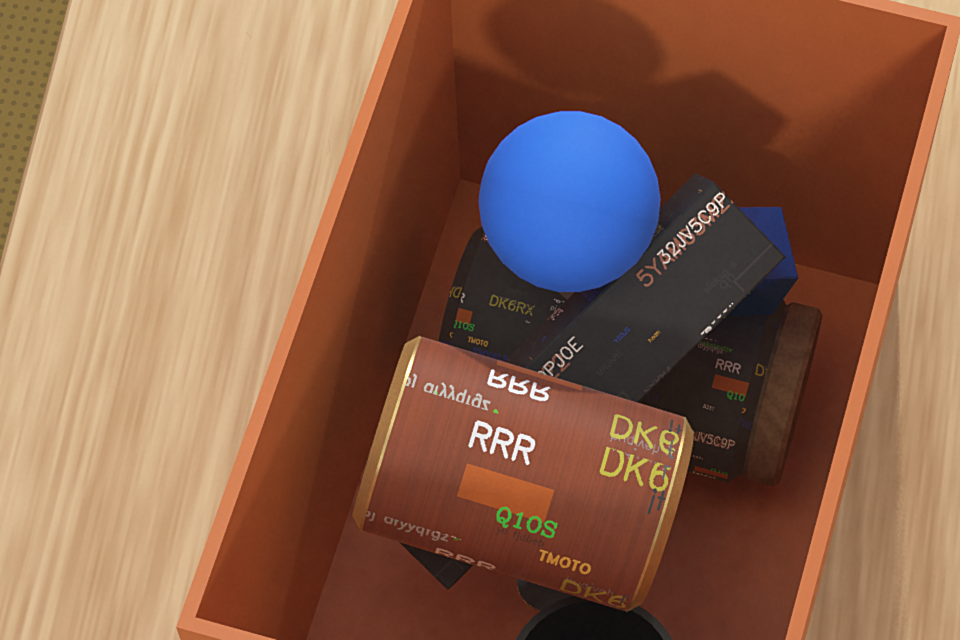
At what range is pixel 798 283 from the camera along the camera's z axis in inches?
50.36

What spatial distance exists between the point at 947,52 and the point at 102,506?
1.334 feet

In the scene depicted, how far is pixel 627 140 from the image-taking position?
3.561 ft

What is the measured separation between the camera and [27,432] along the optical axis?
1.26 meters

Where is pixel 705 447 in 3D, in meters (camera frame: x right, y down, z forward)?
(0.090, 0.051, 1.188)

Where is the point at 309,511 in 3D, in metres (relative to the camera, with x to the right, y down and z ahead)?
(-0.066, 0.074, 1.148)

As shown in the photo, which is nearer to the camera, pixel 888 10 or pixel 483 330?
pixel 888 10

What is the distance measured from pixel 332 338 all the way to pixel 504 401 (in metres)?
0.08

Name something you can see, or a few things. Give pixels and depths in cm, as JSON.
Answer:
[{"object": "can", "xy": [524, 474], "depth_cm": 105.3}]

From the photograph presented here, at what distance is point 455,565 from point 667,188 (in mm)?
222

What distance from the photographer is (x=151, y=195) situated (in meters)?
1.31

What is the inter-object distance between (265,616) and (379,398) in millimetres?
154

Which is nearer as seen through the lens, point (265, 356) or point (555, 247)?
point (555, 247)

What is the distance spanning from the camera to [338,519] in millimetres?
1218

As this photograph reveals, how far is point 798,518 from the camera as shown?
1.23 m

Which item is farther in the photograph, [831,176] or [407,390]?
[831,176]

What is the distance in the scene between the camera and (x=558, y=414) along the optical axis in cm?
106.3

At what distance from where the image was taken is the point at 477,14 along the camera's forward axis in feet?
3.84
